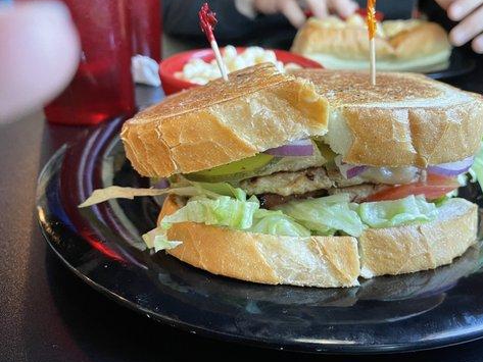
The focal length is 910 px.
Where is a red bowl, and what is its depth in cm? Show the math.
Position in the image: (207, 57)
Edges: (158, 71), (318, 63)
Size in pixels = √((318 − 158)² + (71 − 63)²) = 160 px
Physical size ≈ 10.7 cm
Distance = focal length × physical size ÷ size in pixels = 910 × 10.7 ÷ 160 = 60.9 cm
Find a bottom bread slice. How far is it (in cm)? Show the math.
Position in the image: (325, 251)
Edges: (172, 254), (475, 239)
Size in pixels = √((475 − 172)² + (254 − 239)²) = 303 px
Physical size ≈ 12.5 cm
Distance = focal length × physical size ÷ size in pixels = 910 × 12.5 ÷ 303 = 37.5 cm
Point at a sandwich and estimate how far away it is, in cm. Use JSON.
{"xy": [311, 173], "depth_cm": 40.4}
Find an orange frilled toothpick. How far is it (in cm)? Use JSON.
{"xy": [372, 28], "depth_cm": 41.9}
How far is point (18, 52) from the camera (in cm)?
18.9
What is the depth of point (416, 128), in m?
0.38
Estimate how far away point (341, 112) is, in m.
0.38
